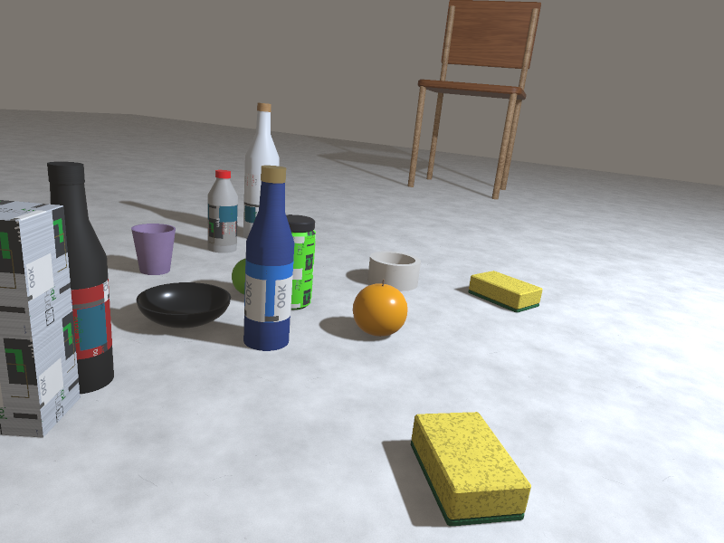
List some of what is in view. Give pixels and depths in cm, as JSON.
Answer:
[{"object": "bottle", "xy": [269, 267], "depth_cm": 61.1}, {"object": "sponge", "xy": [505, 290], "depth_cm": 87.7}, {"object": "bowl", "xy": [183, 303], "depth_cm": 74.5}]

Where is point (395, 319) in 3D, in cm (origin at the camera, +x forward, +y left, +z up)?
(68.9, -4.5, -6.7)

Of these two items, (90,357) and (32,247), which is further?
(90,357)

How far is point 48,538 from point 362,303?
1.416 ft

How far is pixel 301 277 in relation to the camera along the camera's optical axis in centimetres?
76.4

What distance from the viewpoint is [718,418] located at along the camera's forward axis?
594mm

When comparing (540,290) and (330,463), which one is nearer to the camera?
(330,463)

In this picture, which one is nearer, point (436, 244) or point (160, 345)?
point (160, 345)

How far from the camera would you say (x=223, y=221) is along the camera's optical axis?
3.326ft

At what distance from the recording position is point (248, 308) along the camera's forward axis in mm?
636

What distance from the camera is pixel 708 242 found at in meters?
1.671

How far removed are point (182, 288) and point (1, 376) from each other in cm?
33.4

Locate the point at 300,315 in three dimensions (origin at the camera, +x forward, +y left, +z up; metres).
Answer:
(0.766, 0.095, -0.067)

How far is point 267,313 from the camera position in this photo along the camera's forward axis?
0.630 m

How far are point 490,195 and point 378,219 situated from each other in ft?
3.032

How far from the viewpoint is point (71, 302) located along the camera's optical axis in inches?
18.80

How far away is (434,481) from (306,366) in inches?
9.53

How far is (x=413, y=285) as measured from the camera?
927 millimetres
